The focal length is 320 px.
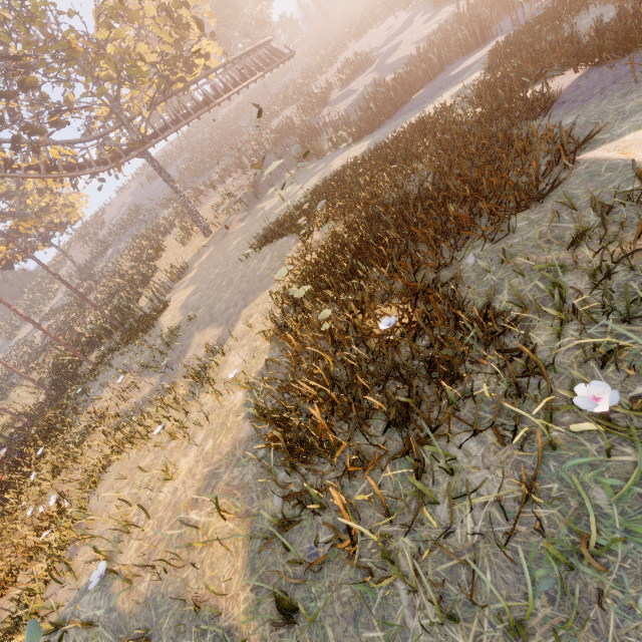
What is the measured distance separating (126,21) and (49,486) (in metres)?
20.0

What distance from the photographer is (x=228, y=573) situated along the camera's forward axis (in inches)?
113

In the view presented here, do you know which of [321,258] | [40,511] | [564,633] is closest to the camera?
[564,633]

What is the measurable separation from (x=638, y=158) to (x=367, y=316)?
352cm

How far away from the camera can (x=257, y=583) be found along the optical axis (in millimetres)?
2320

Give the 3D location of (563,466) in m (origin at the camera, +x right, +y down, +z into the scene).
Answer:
(1.52, 0.92, 2.02)

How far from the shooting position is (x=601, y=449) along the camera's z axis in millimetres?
1969

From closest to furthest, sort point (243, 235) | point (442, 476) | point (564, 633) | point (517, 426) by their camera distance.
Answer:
point (564, 633)
point (517, 426)
point (442, 476)
point (243, 235)

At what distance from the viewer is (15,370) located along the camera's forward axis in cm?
1767

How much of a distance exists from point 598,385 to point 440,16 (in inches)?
1227

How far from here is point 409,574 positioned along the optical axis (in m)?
2.09

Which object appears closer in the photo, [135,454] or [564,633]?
[564,633]

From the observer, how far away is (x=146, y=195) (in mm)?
52000

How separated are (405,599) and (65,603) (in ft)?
15.4

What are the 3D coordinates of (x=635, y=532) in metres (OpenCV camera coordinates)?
(1.62, 1.09, 1.65)

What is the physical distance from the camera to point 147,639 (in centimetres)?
288

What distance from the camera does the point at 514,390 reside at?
2549 millimetres

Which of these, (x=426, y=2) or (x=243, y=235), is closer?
(x=243, y=235)

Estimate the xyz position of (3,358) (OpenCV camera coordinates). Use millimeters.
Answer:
(-40892, 4845, 41344)

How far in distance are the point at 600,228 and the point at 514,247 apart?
759mm

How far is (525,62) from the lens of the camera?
9.02 metres

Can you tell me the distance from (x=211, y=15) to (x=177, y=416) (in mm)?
19854

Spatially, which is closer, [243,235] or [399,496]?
[399,496]
